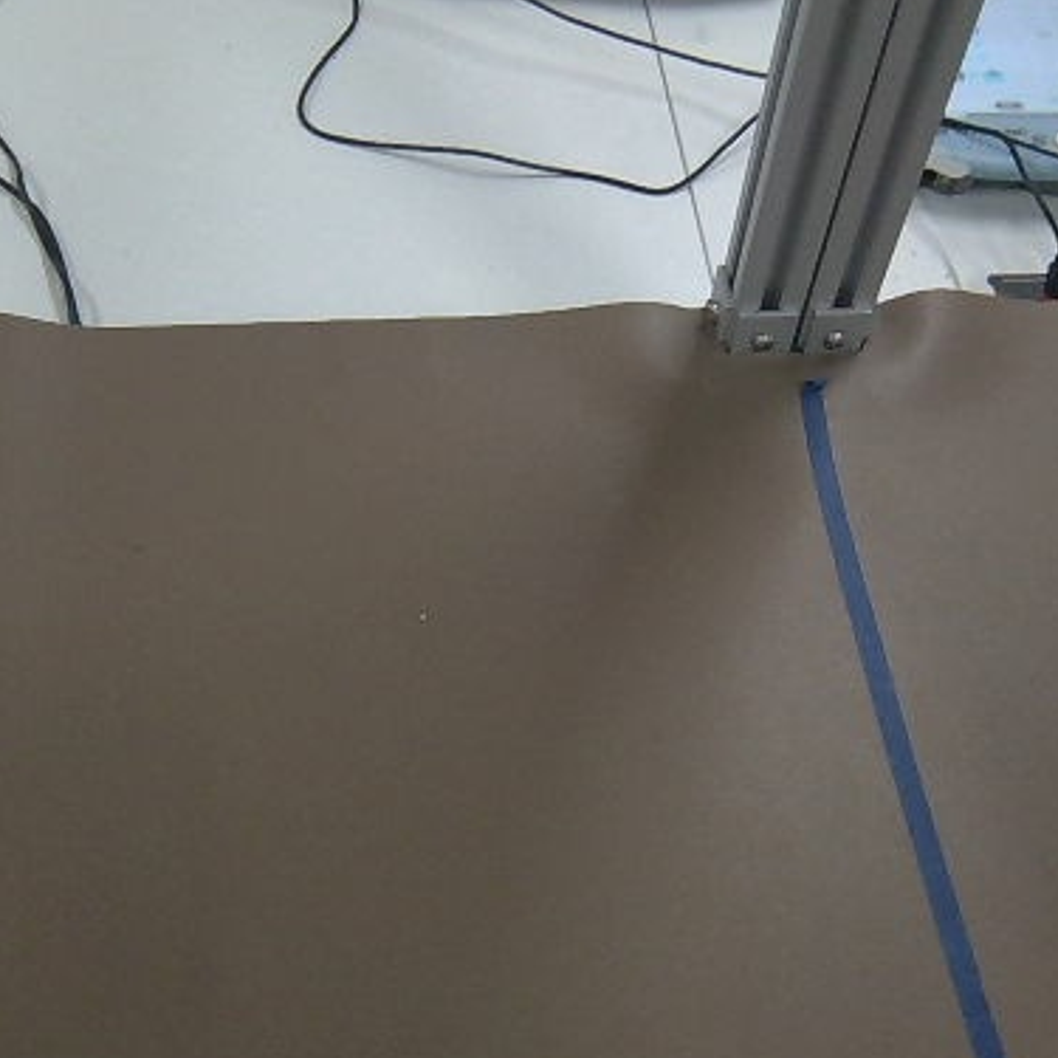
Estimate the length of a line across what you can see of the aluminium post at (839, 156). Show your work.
Actual size ~ 6.6 cm
Edges: (754, 136), (919, 176)
Apparent size = sqrt((919 - 754)**2 + (176 - 136)**2) = 170 px
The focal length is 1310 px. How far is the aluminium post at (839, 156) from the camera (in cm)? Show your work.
Depth = focal length * actual size / apparent size = 1310 * 6.6 / 170 = 50.9 cm
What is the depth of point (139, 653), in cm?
48.0
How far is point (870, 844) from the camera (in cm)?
46.3
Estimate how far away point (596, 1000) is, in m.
0.427
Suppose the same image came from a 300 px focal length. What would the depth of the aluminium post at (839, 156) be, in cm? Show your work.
Depth = focal length * actual size / apparent size = 300 * 6.6 / 170 = 11.6 cm
